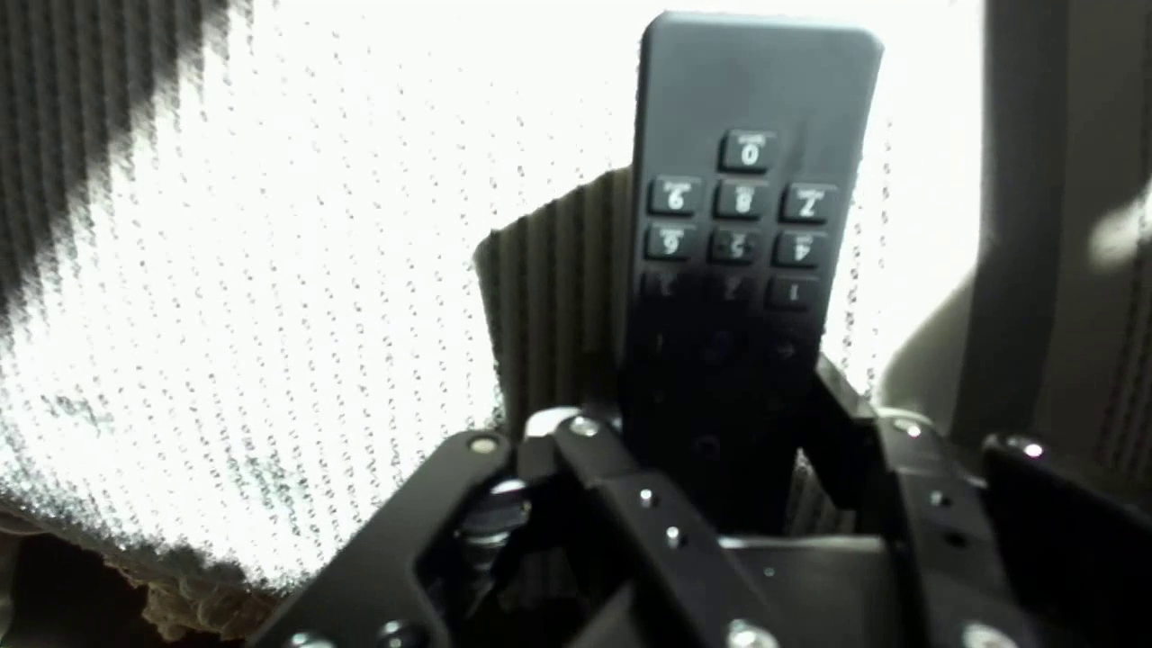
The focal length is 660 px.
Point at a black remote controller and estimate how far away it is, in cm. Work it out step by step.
Pixel: (758, 84)
Edges: (623, 236), (836, 259)
Size in the image = sqrt((836 - 623)**2 + (259 - 236)**2) = 214 px
Physical size ~ 4.4 cm
Depth = focal length * physical size / size in the image = 660 * 4.4 / 214 = 13.6 cm
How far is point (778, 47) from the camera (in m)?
0.121
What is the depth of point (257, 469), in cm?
19.6
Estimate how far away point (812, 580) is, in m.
0.090
